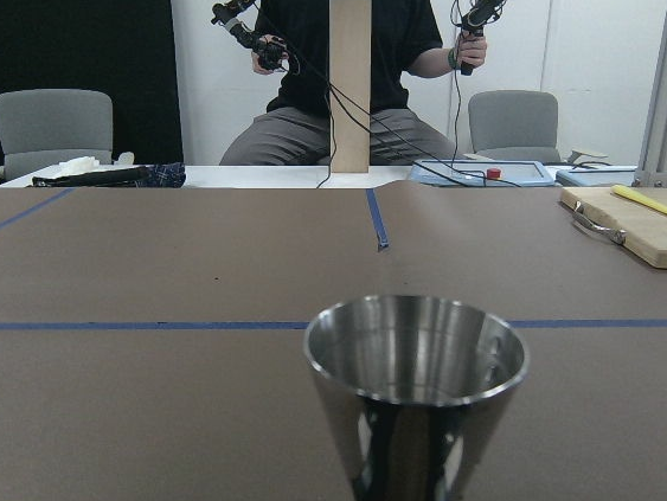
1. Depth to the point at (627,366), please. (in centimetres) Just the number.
32.5
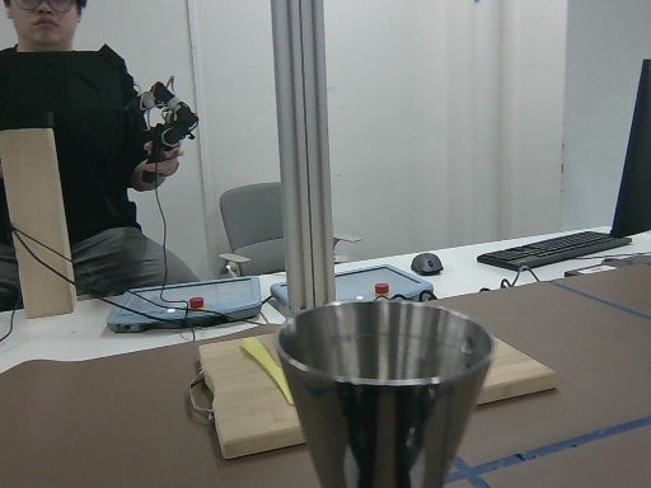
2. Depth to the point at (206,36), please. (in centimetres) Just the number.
252.7
